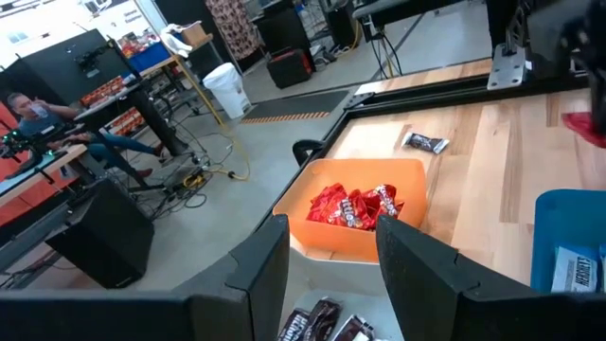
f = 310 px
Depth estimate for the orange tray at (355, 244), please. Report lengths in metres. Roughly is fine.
About 0.4 metres.

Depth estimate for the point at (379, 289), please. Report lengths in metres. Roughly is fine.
About 0.3 metres.

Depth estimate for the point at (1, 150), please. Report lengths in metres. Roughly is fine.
About 2.4 metres.

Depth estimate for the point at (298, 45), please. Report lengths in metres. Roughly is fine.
About 4.4 metres.

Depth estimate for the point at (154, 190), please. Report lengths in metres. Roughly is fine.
About 3.2 metres.

